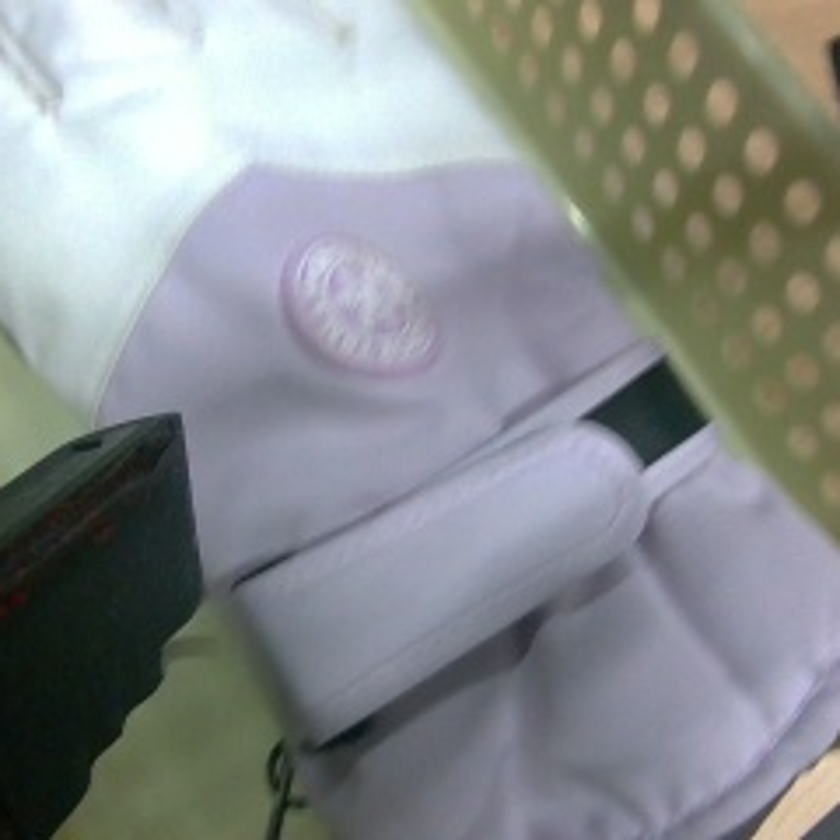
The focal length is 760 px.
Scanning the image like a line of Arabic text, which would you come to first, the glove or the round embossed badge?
The glove.
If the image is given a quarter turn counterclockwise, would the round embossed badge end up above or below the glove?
Below.
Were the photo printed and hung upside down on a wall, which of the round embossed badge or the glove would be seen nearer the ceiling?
The glove.
